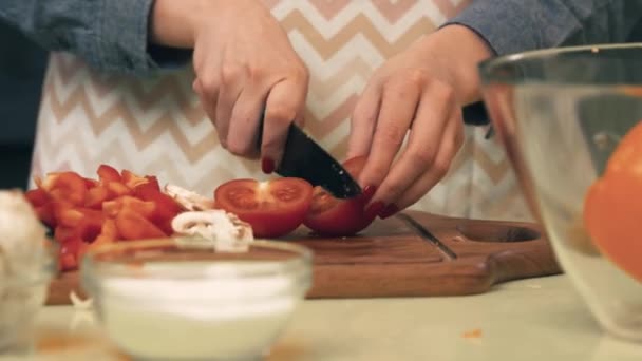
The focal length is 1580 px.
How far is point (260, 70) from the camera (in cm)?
118.5
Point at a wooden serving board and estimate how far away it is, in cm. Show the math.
Pixel: (414, 258)
Edge pixels: (51, 287), (549, 249)
Span in pixels = √((549 − 51)² + (287 − 249)²) = 499 px
Physical span ≈ 32.7 cm
Depth = focal length × physical span / span in pixels = 1580 × 32.7 / 499 = 103.5 cm
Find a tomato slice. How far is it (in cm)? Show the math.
Pixel: (266, 204)
Edge pixels: (214, 197), (308, 207)
Span in pixels = √((308 − 214)² + (207 − 197)²) = 95 px
Physical span ≈ 6.7 cm
Depth = focal length × physical span / span in pixels = 1580 × 6.7 / 95 = 111.4 cm
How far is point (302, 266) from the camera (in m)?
0.794
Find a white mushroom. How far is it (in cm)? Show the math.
Pixel: (215, 229)
Edge pixels: (174, 217), (252, 239)
Span in pixels = √((252 − 174)² + (239 − 217)²) = 81 px
Physical span ≈ 5.3 cm
Depth = focal length × physical span / span in pixels = 1580 × 5.3 / 81 = 103.4 cm
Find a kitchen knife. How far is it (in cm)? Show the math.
Pixel: (314, 165)
Edge pixels: (260, 126), (358, 194)
Span in pixels = √((358 − 260)² + (194 − 126)²) = 119 px
Physical span ≈ 8.8 cm
Depth = focal length × physical span / span in pixels = 1580 × 8.8 / 119 = 116.8 cm
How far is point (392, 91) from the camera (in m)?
1.173
